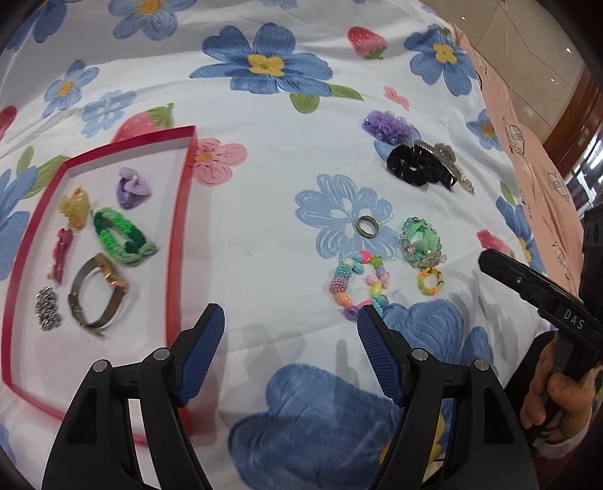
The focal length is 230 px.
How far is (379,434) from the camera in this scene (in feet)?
0.339

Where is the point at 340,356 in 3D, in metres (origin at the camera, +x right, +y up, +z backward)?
(0.034, -0.074, -0.145)

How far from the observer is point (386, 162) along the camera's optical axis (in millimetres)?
275

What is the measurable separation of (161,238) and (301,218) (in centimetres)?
12.4

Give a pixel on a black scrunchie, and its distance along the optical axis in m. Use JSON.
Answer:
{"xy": [416, 168], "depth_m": 0.273}

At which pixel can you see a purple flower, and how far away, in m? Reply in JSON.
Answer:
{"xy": [388, 126], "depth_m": 0.302}

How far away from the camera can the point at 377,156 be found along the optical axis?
278 millimetres

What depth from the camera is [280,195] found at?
21.9cm

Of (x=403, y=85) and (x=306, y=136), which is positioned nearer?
(x=306, y=136)

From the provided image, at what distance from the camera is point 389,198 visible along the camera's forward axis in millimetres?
245

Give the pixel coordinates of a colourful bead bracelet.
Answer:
(358, 286)

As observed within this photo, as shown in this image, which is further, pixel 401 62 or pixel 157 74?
pixel 401 62

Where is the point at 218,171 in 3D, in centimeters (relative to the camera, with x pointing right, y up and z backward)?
(-7.4, 8.0, -22.4)

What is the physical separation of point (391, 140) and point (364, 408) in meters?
0.353

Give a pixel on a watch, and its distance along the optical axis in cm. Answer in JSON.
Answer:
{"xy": [98, 290], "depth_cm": 14.1}

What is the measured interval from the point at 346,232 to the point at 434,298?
104mm

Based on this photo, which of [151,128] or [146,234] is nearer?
[146,234]

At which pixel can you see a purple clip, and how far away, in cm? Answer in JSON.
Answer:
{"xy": [132, 186], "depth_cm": 18.1}

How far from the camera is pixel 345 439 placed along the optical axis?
103 mm

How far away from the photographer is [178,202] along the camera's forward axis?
0.168 metres

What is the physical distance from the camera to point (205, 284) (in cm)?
16.3

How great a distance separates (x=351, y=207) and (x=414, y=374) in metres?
0.185

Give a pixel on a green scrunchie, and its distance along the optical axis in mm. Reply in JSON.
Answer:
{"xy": [120, 236], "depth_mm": 163}
